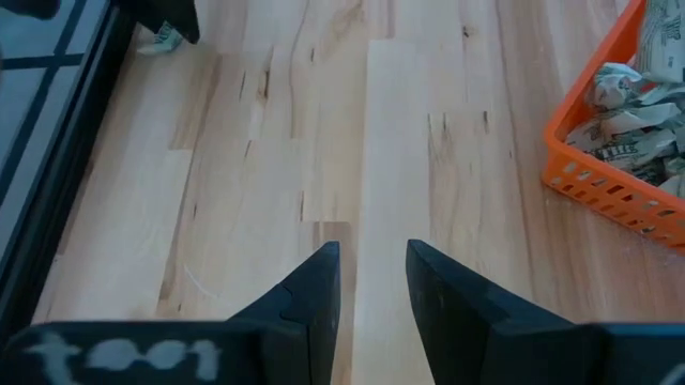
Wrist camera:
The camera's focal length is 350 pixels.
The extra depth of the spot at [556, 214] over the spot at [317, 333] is 0.137 metres.
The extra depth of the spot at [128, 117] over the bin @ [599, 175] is 0.137 metres.
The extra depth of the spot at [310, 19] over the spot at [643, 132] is 0.126 metres.
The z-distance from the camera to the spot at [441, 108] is 0.239 metres.
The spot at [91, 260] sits 0.246 metres from the camera.
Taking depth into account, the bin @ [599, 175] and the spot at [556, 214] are 0.053 metres apart.
